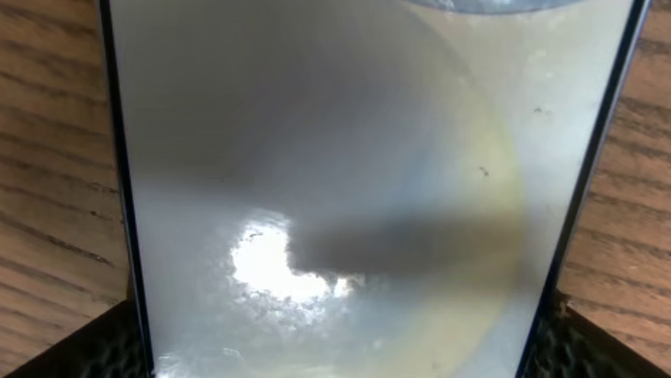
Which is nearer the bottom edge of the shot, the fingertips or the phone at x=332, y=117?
the fingertips
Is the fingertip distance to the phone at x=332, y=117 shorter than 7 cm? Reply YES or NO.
YES
